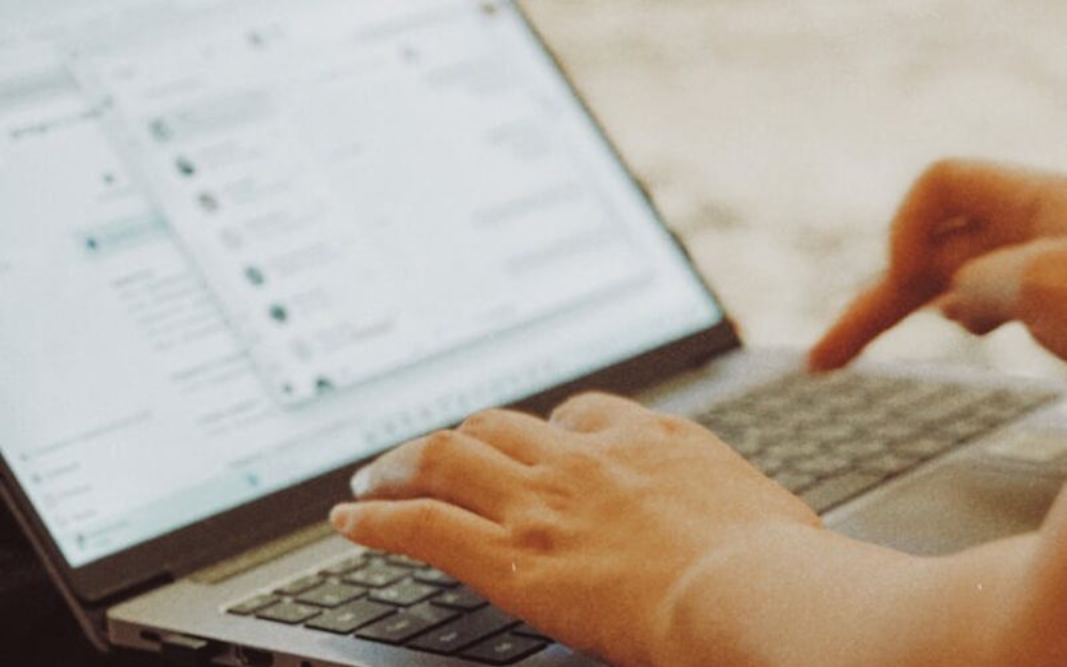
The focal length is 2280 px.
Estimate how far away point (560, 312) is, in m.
0.952
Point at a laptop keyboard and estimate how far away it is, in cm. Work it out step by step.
Pixel: (859, 428)
Endpoints: (699, 420), (1056, 396)
Span in pixels = √((1056 - 699)² + (420 - 396)²) = 358 px
Real span ≈ 14.2 cm
Distance from the camera = focal length · real span / span in pixels = 2280 · 14.2 / 358 = 90.4 cm
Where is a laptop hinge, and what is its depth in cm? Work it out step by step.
Pixel: (262, 554)
Endpoints: (194, 580), (332, 528)
Span in pixels = √((332 - 194)² + (580 - 528)²) = 147 px
Real span ≈ 5.4 cm
Distance from the camera = focal length · real span / span in pixels = 2280 · 5.4 / 147 = 83.8 cm
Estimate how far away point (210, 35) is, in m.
0.920
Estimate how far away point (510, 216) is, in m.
0.958
